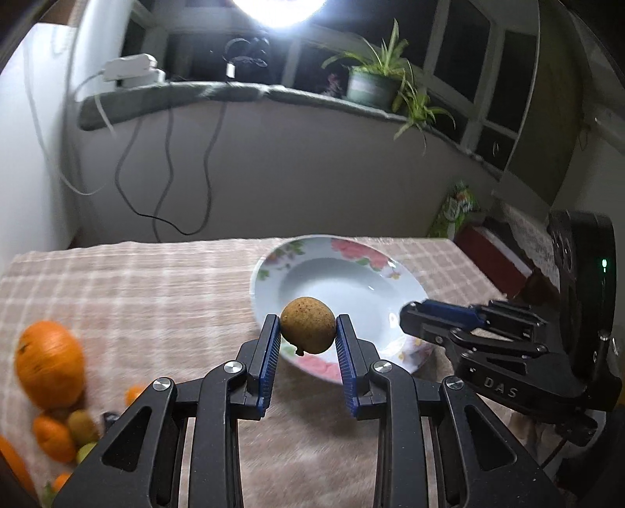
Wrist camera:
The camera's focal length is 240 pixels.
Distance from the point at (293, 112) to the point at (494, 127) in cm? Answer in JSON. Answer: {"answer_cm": 191.8}
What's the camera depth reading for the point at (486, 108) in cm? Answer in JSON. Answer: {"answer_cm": 125.6}
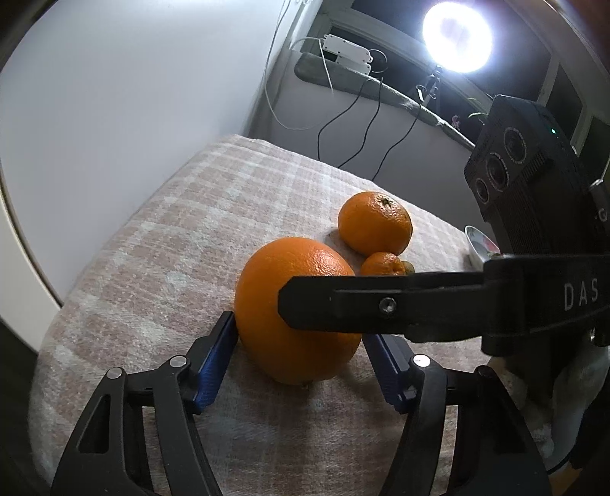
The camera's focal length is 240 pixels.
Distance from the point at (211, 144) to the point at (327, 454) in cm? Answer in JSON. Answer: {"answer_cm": 35.1}
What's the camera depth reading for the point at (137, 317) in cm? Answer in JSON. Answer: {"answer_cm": 10.3}
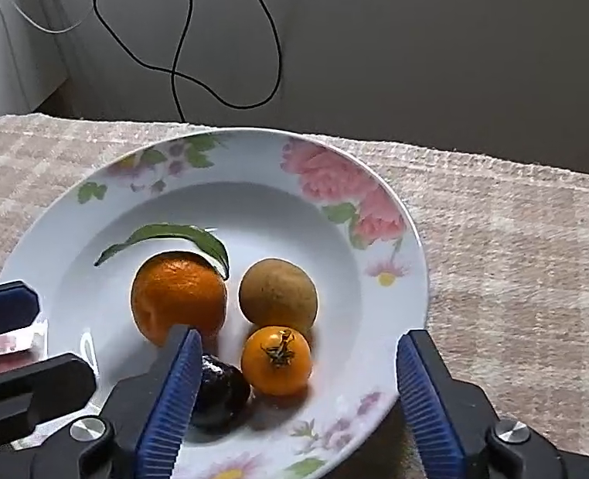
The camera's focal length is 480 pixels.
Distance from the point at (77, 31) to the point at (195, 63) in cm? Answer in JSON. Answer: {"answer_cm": 20.1}
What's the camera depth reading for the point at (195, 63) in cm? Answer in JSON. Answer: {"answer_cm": 56.5}
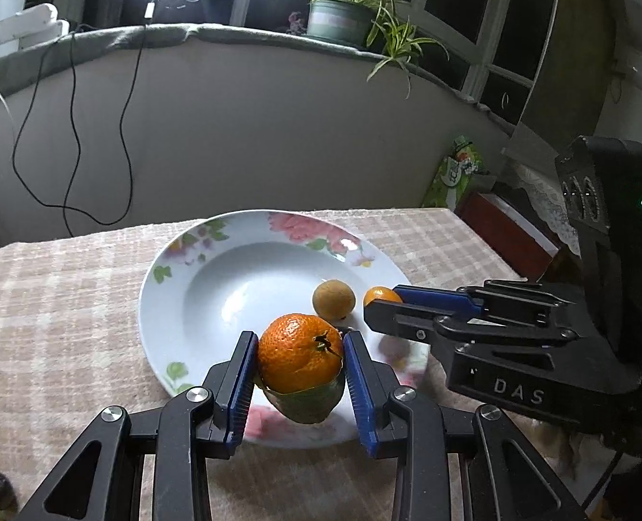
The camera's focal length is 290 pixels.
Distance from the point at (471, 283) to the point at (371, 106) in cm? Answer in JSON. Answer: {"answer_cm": 45.2}
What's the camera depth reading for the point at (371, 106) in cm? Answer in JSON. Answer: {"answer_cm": 56.1}
